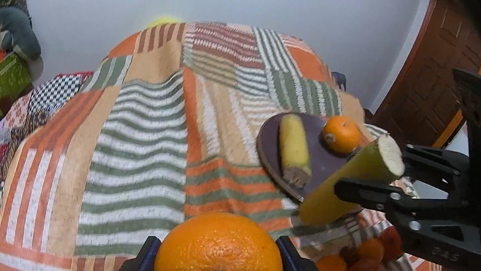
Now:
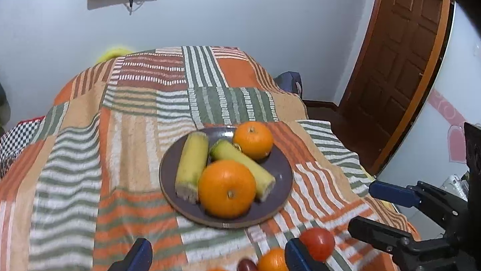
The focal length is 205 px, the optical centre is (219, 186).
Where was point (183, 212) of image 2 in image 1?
[295, 193]
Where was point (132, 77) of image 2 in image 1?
[208, 44]
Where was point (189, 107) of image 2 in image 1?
[267, 87]
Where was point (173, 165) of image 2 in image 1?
[272, 142]
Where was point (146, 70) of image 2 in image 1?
[221, 41]
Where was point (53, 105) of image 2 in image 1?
[111, 57]
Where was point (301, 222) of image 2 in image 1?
[380, 220]
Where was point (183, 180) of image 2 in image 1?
[297, 161]
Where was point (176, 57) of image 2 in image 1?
[248, 35]
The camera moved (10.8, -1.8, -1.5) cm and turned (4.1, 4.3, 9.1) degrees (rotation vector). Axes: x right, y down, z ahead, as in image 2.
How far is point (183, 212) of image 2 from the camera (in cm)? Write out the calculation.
In image 1: (295, 193)
Lens distortion: small
With the camera's turn undone = (295, 193) rotated by (-4.1, -4.3, -9.1) degrees = (279, 197)
Shift in x = 279 − 183 = 96 px
Pixels from centre = 279 − 219 = 60 px
Depth = (focal length × move right − pixels from centre × move ahead) ÷ shift = (205 × 10.8 − 60 × (-1.5)) ÷ 96 = (2214 − (-90)) ÷ 96 = 2304 ÷ 96 = 24.0 cm
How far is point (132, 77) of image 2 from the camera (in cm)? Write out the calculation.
In image 1: (208, 44)
Lens distortion: too large to triangulate
Estimated depth ≈ 41.0 cm
